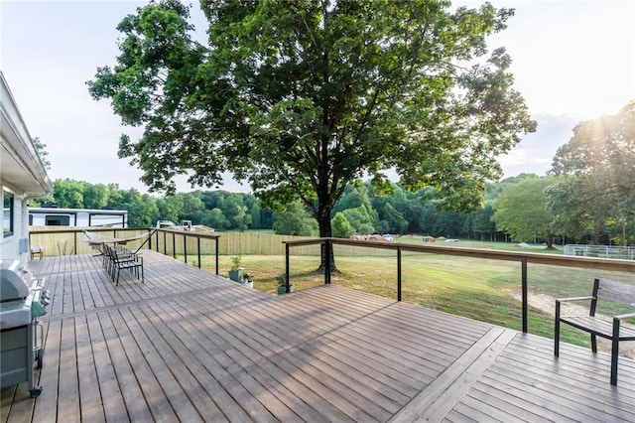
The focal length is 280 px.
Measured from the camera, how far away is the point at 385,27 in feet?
21.2

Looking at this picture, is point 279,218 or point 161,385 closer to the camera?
point 161,385

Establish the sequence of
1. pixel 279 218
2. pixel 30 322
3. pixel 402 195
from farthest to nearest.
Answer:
pixel 402 195 > pixel 279 218 > pixel 30 322

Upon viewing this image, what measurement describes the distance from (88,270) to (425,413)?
8.22 metres

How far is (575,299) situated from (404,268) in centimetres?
979

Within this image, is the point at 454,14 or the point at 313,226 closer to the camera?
the point at 454,14

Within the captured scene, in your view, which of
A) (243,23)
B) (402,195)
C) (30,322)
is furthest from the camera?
(402,195)

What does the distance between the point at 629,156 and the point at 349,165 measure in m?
16.8

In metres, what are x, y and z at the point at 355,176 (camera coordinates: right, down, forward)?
(1.35, -1.24, 9.95)

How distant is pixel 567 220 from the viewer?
17453 millimetres

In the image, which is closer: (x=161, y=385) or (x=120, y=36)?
(x=161, y=385)

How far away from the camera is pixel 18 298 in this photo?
1898mm

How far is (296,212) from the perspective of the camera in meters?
31.1

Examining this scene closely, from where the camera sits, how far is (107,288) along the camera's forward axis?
17.2ft

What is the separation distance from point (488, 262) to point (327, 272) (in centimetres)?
1178

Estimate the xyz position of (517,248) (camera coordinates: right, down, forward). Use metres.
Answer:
(19.24, 3.58, 27.16)

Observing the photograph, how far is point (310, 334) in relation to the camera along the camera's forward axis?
3.13 metres

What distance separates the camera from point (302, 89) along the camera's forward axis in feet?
27.8

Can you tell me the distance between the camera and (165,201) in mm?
40594

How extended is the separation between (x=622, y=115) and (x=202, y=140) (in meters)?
21.1

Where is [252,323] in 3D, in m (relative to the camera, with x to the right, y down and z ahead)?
(-0.80, 1.37, 3.47)

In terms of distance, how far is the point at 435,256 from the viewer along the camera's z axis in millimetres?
15828

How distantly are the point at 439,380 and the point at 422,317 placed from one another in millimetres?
1485
